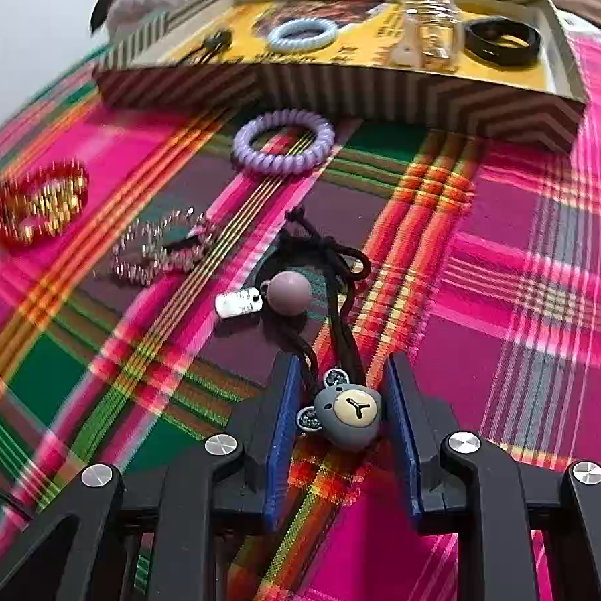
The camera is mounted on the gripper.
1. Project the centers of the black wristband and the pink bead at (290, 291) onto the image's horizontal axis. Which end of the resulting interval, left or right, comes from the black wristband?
Right.
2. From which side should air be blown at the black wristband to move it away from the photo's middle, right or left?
Left.
